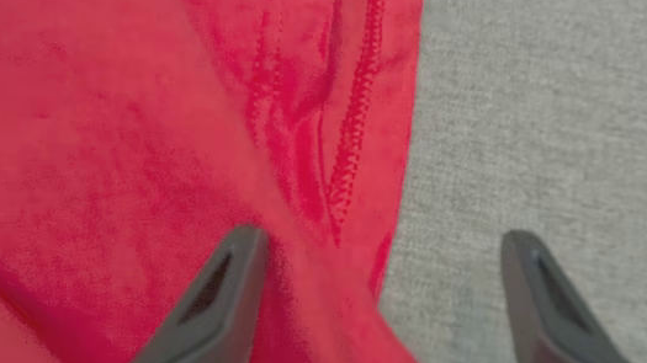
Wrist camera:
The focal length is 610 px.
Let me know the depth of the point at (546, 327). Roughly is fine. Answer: It's roughly 3 inches from the lens.
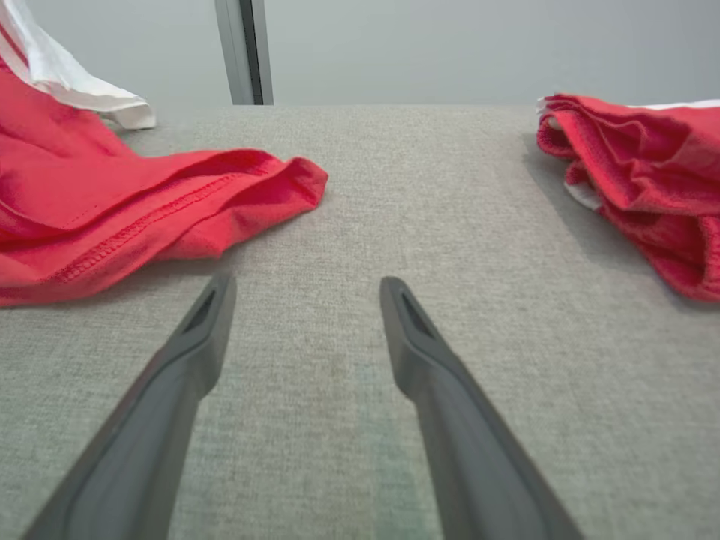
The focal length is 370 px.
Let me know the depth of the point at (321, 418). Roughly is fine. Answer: It's roughly 5 inches from the lens.
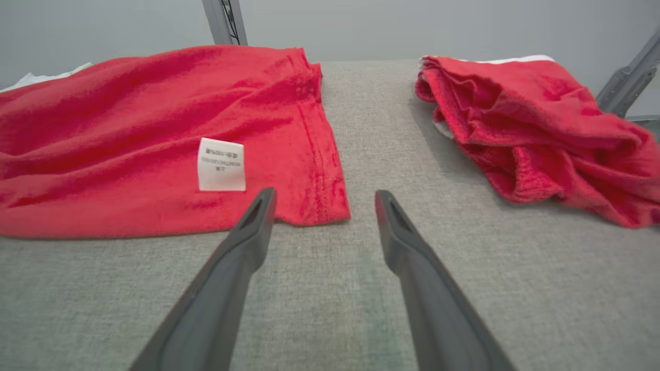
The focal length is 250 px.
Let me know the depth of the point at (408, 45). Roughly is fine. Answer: It's roughly 22 inches from the lens.
